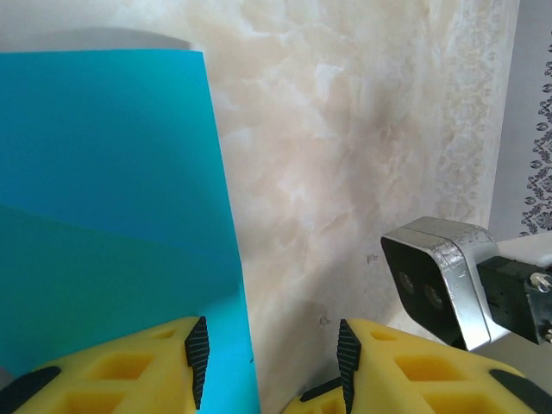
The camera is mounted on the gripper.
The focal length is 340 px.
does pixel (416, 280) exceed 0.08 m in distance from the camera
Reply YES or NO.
YES

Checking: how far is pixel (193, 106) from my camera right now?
Somewhere near 8.2 cm.

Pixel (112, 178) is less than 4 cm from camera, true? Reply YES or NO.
NO

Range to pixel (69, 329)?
About 6.9 cm from the camera.

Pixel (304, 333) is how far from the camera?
About 14.7 cm.

